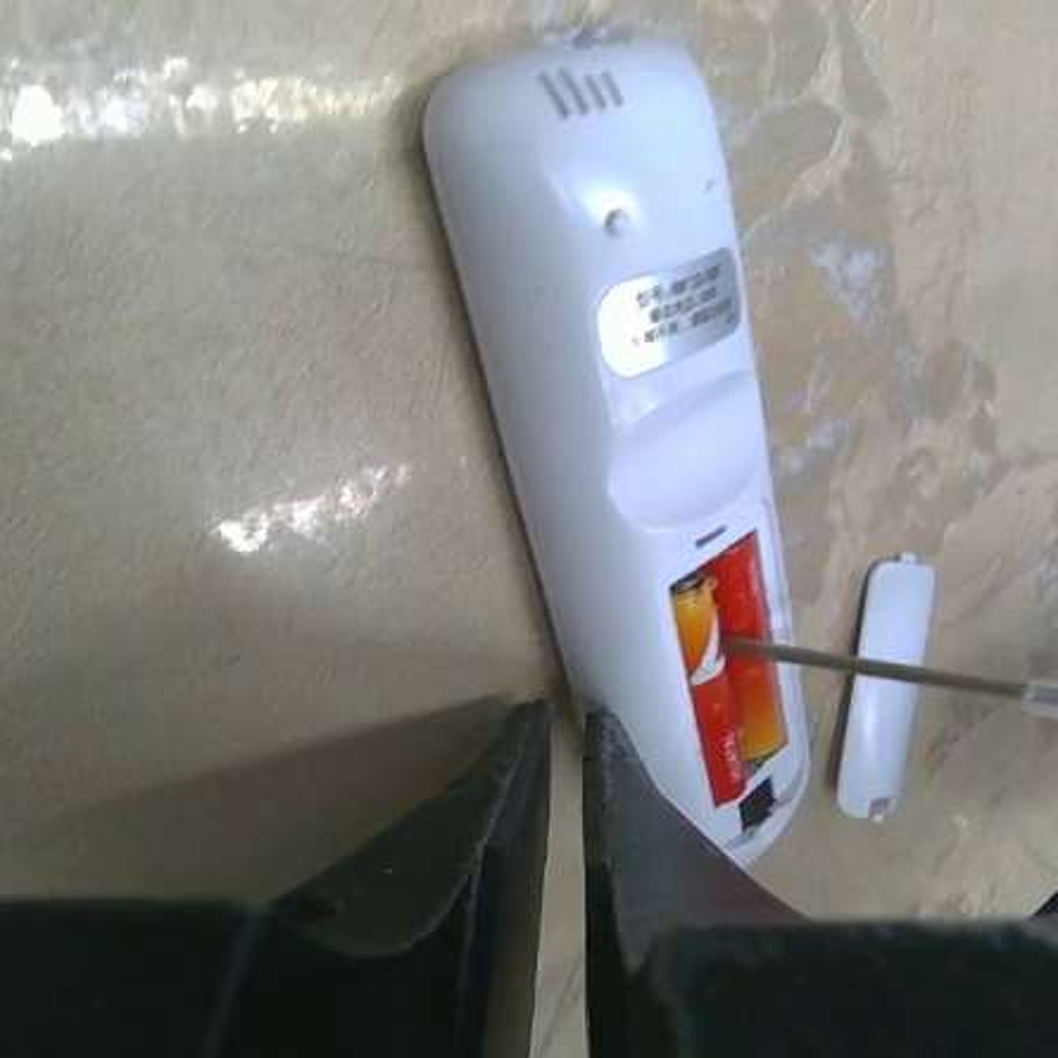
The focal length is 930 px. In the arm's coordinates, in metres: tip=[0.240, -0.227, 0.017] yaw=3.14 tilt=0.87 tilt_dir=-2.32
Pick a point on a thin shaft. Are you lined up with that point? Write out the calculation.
Thin shaft: at (752, 647)
Going straight down, the gripper lands at: (532, 713)
Error right in the picture ≈ 0.031 m
Error up in the picture ≈ 0.011 m
Picture right, in the arm's axes = (cos(yaw), sin(yaw)) = (cos(3.14), sin(3.14)) = (-1.000, 0.002)
Picture up, in the arm's axes = (-sin(yaw), cos(yaw)) = (-0.002, -1.000)
Move = error right × picture right + error up × picture up = 0.031 × (-1.000, 0.002) + 0.011 × (-0.002, -1.000) = (-0.031, -0.011) m
Target = tip + move = (0.240, -0.227) + (-0.031, -0.011) = (0.209, -0.238) m
Length of the move = √((-0.031)² + (-0.011)²) = 0.033 m
Lined up (within 0.02 m)? 0.033 ≥ 0.02, so no
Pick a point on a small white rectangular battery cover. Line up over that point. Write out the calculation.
Small white rectangular battery cover: at (899, 588)
Going straight down, the gripper lands at: (532, 713)
Error right in the picture ≈ 0.102 m
Error up in the picture ≈ 0.006 m
Picture right, in the arm's axes = (cos(yaw), sin(yaw)) = (cos(3.14), sin(3.14)) = (-1.000, 0.002)
Picture up, in the arm's axes = (-sin(yaw), cos(yaw)) = (-0.002, -1.000)
Move = error right × picture right + error up × picture up = 0.102 × (-1.000, 0.002) + 0.006 × (-0.002, -1.000) = (-0.102, -0.006) m
Target = tip + move = (0.240, -0.227) + (-0.102, -0.006) = (0.138, -0.233) m
Length of the move = √((-0.102)² + (-0.006)²) = 0.102 m
Lined up before moving (within 0.02 m)? 0.102 ≥ 0.02, so no
